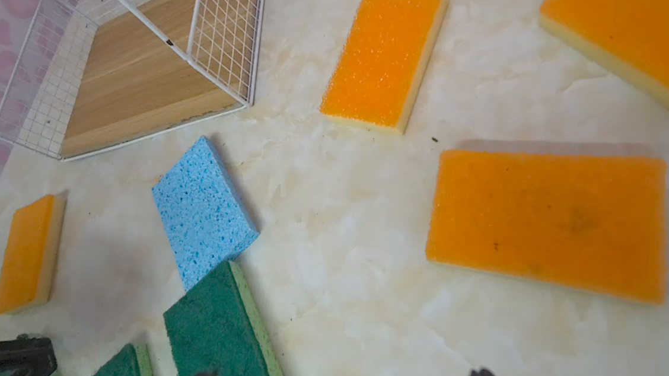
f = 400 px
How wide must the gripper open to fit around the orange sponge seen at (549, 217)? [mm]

65 mm

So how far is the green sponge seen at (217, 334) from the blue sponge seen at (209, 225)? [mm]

87 mm

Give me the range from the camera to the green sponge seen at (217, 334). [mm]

294 mm

